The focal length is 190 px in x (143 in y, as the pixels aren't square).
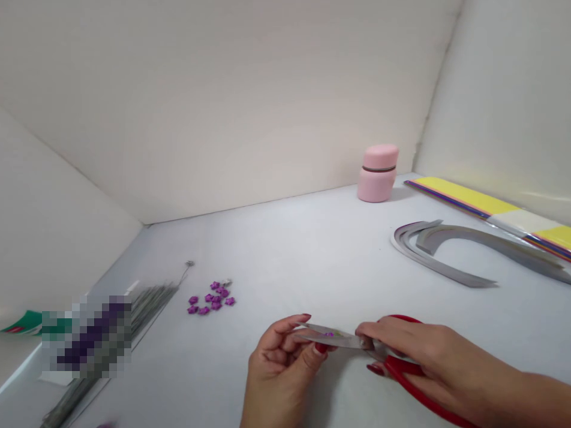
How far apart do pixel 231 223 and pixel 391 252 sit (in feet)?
1.17

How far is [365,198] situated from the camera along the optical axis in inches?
18.75

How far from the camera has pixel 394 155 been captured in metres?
0.39

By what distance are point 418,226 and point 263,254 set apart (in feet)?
1.00

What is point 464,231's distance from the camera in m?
0.34

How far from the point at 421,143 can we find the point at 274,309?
657 mm

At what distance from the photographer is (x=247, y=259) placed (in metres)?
0.36

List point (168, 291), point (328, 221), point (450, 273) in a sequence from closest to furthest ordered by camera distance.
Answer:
point (450, 273), point (168, 291), point (328, 221)

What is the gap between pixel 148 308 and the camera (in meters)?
0.29

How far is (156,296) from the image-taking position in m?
0.31

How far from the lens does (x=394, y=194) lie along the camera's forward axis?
0.49m

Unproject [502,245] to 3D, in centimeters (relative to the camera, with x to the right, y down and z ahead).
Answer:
(35.5, 6.9, 30.0)

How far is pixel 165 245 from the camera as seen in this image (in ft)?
1.37

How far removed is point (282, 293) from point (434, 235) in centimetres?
30.3

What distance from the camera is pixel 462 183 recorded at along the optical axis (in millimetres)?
446

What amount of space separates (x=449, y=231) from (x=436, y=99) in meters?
0.42

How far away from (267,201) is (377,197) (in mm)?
295

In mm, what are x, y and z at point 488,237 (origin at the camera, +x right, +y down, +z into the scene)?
(352, 55, 319)

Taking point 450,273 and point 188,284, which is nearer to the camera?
point 450,273

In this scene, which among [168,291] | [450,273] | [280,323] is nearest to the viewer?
[280,323]

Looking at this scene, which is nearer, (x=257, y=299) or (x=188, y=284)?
(x=257, y=299)

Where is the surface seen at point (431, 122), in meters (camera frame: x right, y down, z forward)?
(0.365, -0.305, 0.462)

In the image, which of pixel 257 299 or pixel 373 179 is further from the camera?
pixel 373 179
